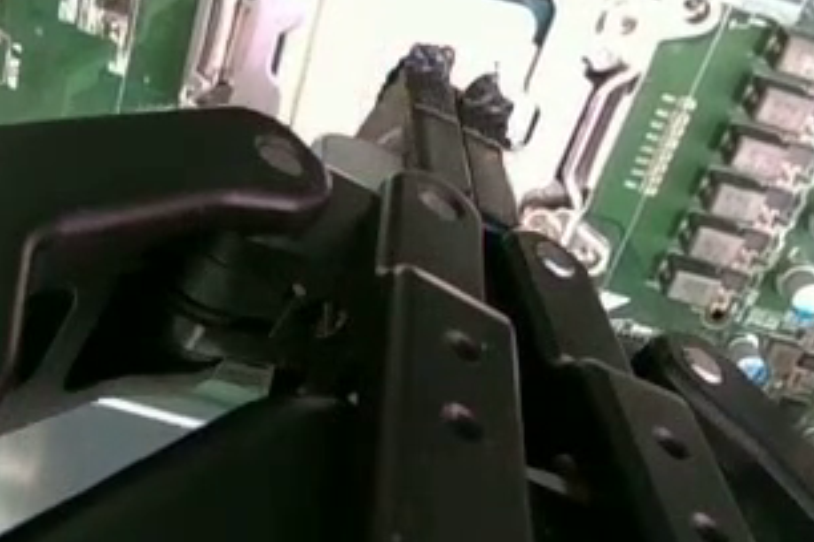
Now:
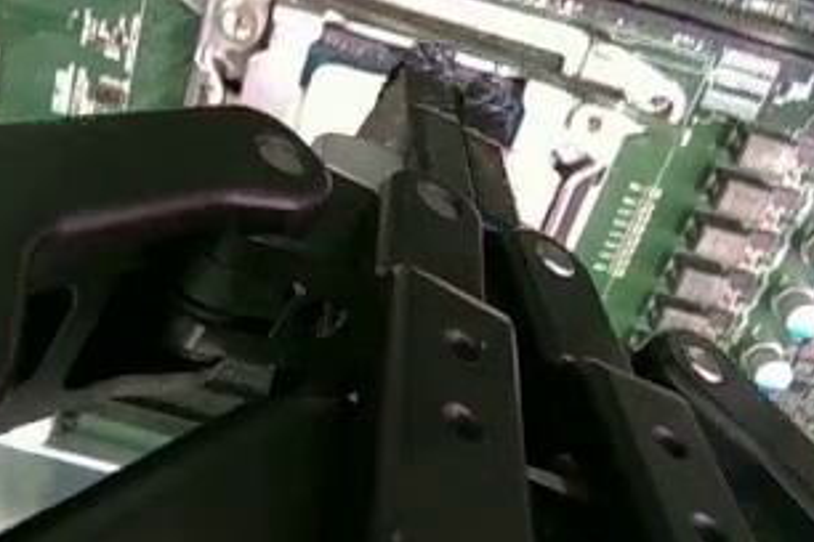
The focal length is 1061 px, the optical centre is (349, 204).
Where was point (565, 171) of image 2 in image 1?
[596, 78]
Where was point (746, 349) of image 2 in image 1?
[782, 273]
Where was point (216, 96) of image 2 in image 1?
out of view
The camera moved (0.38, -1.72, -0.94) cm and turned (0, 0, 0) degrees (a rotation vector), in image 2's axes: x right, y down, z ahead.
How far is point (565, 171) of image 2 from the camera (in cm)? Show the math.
Same point in image 1: (596, 78)
Lens distortion: small
With the camera's turn undone = (596, 78) rotated by (0, 0, 0) degrees = (596, 78)
Parallax in y = 78 - 171 = -93 px
Pixels from centre = 78 - 204 = -126 px
Depth = (focal length * move down - pixels from centre * move ahead) / parallax = (1061 * (-1.72) - (-126) * (-0.94)) / (-93) = (-1824.92 - 118.44) / (-93) = -1943.36 / (-93) = 20.9 cm
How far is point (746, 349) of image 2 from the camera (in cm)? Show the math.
Same point in image 1: (782, 273)
Lens distortion: small
With the camera's turn undone = (782, 273) rotated by (0, 0, 0) degrees = (782, 273)
Parallax in y = 273 - 349 = -76 px
Pixels from centre = 273 - 204 = 69 px
Depth = (focal length * move down - pixels from centre * move ahead) / parallax = (1061 * (-1.72) - 69 * (-0.94)) / (-76) = (-1824.92 - (-64.86)) / (-76) = -1760.06 / (-76) = 23.2 cm
